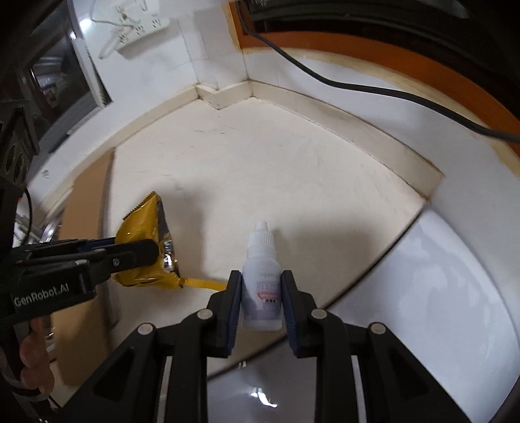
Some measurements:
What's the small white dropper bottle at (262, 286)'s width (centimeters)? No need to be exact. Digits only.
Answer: 2
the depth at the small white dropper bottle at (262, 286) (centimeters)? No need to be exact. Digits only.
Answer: 11
